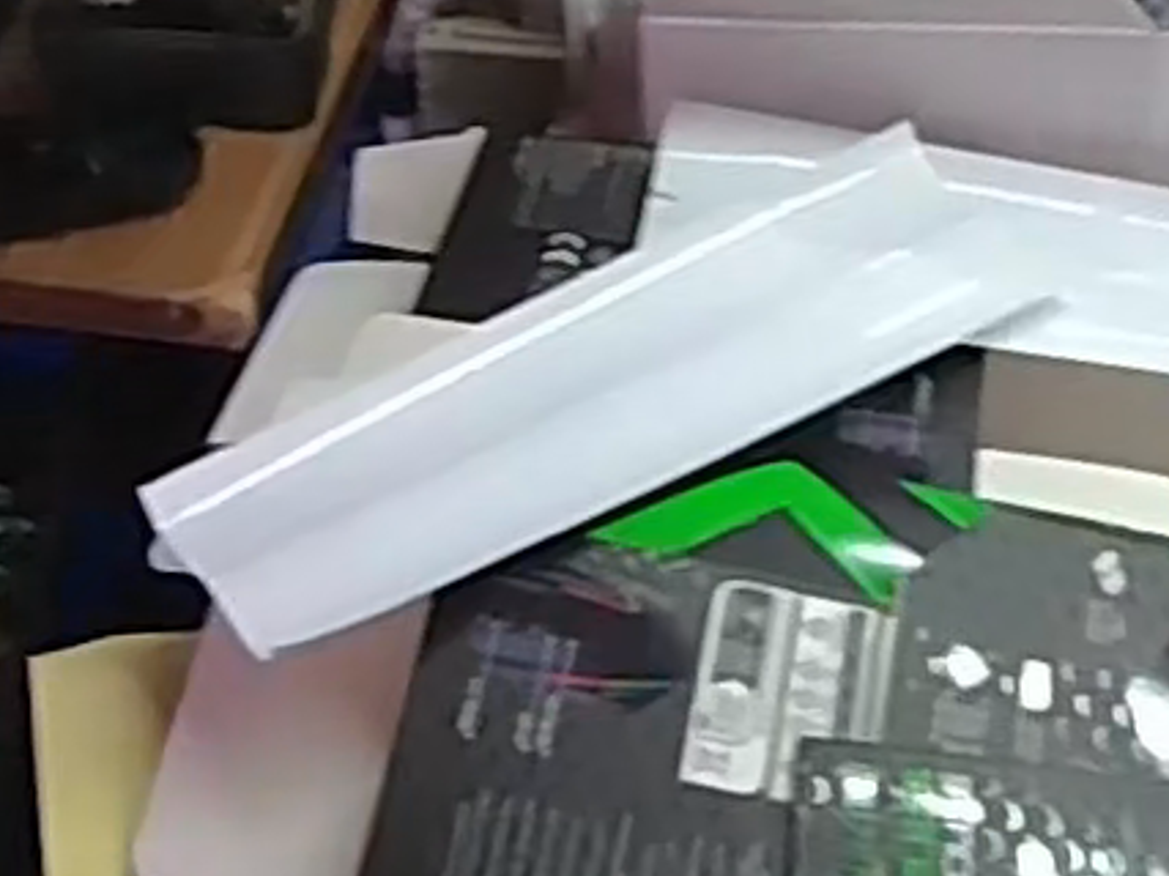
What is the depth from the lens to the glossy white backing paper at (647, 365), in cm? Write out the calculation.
Opposite edges: (189, 579), (990, 208)
Actual span across the view: about 26.4 cm
Apparent span = sqrt((990 - 189)^2 + (579 - 208)^2) = 883 px
Focal length: about 1800 px
Distance = focal length * actual span / apparent span = 1800 * 26.4 / 883 = 53.8 cm
